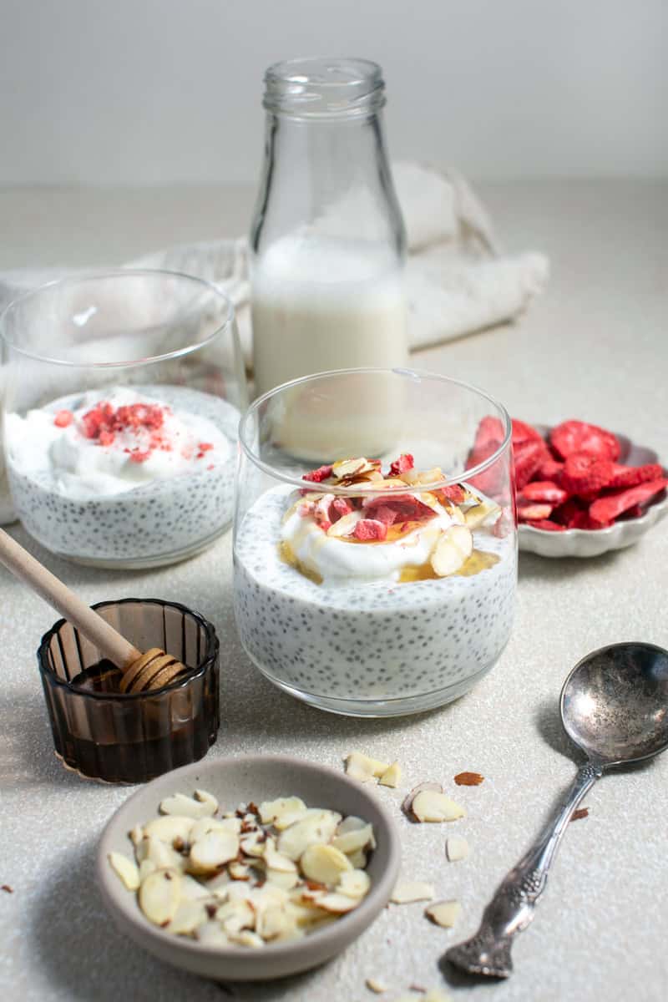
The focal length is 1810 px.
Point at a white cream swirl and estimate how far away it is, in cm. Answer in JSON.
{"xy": [362, 553], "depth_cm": 54.7}
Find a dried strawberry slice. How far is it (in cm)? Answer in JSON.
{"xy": [584, 440], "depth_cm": 69.5}
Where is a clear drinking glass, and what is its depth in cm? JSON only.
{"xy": [400, 549], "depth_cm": 54.8}
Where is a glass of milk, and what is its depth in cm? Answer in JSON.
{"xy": [326, 226], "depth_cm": 71.4}
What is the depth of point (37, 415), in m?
0.670
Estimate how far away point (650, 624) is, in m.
0.630
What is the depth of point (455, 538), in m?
0.557
